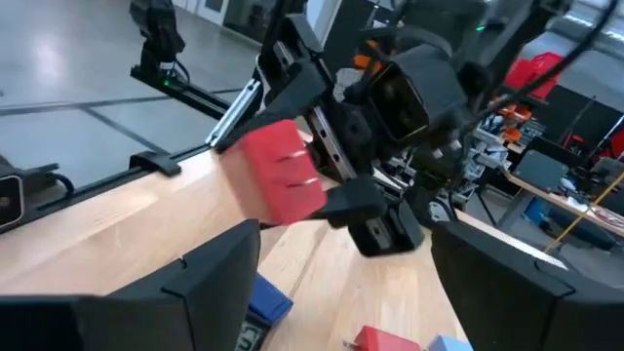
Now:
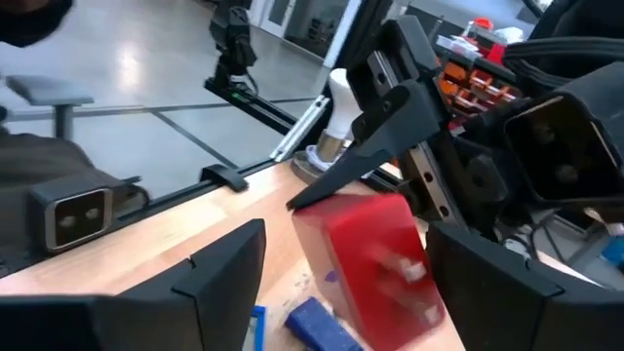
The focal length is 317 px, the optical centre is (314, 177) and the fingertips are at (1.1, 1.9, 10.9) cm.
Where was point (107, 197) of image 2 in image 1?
[20, 185]
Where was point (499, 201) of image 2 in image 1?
[368, 142]
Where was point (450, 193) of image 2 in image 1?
[339, 143]
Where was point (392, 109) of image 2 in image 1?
[290, 80]
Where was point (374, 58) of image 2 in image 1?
[278, 46]
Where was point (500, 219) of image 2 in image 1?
[374, 160]
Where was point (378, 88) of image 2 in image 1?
[283, 69]
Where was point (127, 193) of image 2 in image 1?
[43, 181]
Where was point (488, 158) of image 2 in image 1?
[358, 111]
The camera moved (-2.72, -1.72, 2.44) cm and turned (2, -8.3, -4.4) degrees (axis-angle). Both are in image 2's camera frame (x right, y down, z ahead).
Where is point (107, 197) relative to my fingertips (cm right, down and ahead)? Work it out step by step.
Match in image 1: (20, 185)
Lens distortion: small
Corrected for the turn = (20, 185) rotated by (-2, 8.3, 4.4) degrees = (96, 176)
Shift in y = 176 - 197 = -21 px
Pixels from centre = 176 - 177 = -1 px
Depth = (focal length · move down - pixels from centre · move ahead) / shift = (317 · (-1.72) - (-1) · 2.44) / (-21) = (-545.24 - (-2.44)) / (-21) = -542.8 / (-21) = 25.8 cm
Right of the camera ≈ -17.0 cm
Down from the camera ≈ 1.6 cm
Offset = (right, down, depth) - fingertips = (-17.0, 1.6, 25.8) - (1.1, 1.9, 10.9) = (-18.1, -0.3, 14.9) cm
Would closing now pinch that exact spot? no
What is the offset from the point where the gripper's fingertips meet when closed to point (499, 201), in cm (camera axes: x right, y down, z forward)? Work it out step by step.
Match in image 1: (368, 142)
Lens distortion: small
Corrected for the turn = (368, 142) rotated by (-2, 8.3, 4.4) degrees = (419, 158)
Shift in x = 419 - 499 = -80 px
Pixels from centre = 419 - 314 = 105 px
Depth = (focal length · move right - pixels from centre · move ahead) / shift = (317 · (-2.72) - 105 · 2.44) / (-80) = (-862.24 - 256.2) / (-80) = -1118.44 / (-80) = 14.0 cm
Right of the camera = (x - centre x) · depth / focal length = (499 - 314) · 14.0 / 317 = 8.2 cm
Down from the camera = (y - centre y) · depth / focal length = (201 - 177) · 14.0 / 317 = 1.1 cm
Offset = (right, down, depth) - fingertips = (8.2, 1.1, 14.0) - (1.1, 1.9, 10.9) = (7.1, -0.8, 3.1) cm
Would closing now pinch that exact spot? no
